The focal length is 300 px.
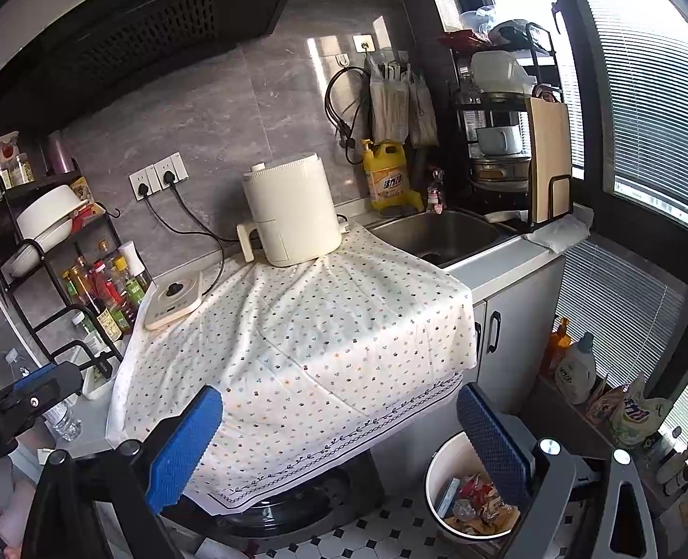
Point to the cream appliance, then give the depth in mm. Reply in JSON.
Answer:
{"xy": [292, 211], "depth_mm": 683}

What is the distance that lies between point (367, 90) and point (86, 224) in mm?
933

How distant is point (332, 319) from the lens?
0.532 metres

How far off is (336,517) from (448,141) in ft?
4.445

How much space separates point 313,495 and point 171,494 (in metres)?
0.798

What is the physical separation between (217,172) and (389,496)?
125.0 cm

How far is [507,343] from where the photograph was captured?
67.3cm

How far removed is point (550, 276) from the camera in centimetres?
63.6

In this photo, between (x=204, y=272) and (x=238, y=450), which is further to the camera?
(x=204, y=272)

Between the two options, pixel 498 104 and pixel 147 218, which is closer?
pixel 498 104

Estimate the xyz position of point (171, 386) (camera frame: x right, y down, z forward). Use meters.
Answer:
(-0.317, 0.191, 0.455)

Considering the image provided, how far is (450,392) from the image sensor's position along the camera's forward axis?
62.4 cm

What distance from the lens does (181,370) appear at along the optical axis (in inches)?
19.25

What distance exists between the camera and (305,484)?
24.59 inches

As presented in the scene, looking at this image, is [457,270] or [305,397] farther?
[457,270]

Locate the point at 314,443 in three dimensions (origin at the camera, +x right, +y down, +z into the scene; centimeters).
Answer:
(-5.5, 31.0, 50.3)

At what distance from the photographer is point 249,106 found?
0.751 meters

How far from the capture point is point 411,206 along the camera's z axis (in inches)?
36.99
